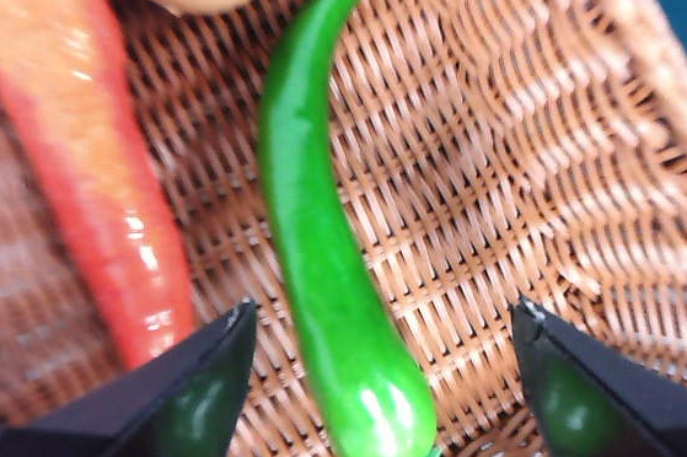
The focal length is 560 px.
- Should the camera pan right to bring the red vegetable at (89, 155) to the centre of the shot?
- no
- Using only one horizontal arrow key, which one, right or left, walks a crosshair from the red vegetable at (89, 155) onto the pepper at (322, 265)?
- right
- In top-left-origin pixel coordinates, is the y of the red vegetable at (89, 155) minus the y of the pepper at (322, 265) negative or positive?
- negative
